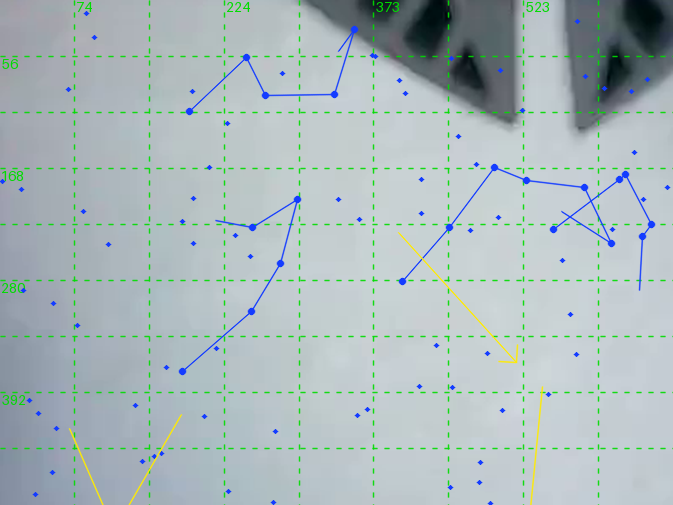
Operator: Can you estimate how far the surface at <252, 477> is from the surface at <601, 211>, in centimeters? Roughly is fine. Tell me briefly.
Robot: ~11 cm
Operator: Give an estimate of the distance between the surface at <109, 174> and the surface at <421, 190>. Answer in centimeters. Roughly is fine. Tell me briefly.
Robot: Straight line: 8 cm.
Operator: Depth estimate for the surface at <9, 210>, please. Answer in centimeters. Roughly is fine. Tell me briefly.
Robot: I'd estimate 19 cm.
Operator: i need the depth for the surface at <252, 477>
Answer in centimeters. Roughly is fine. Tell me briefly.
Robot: It's about 16 cm away.
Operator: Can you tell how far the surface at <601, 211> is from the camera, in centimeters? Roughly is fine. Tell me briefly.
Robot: 20 cm from the camera.
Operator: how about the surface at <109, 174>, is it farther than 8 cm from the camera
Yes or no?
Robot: Yes.
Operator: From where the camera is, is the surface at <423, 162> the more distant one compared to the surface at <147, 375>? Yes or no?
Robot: Yes.
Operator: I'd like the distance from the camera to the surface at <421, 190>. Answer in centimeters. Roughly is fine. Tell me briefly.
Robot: It's about 20 cm away.
